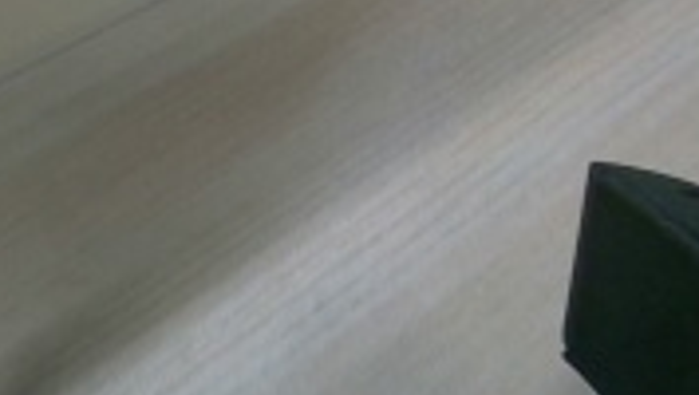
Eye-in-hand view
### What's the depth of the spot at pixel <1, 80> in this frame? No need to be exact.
6 inches

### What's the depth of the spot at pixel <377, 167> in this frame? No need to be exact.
6 inches

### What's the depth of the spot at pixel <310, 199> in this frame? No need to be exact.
6 inches

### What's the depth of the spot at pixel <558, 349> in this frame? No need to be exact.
5 inches

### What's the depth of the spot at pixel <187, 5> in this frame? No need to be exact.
6 inches

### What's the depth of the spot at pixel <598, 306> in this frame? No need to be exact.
4 inches

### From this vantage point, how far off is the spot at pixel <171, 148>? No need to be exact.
6 inches

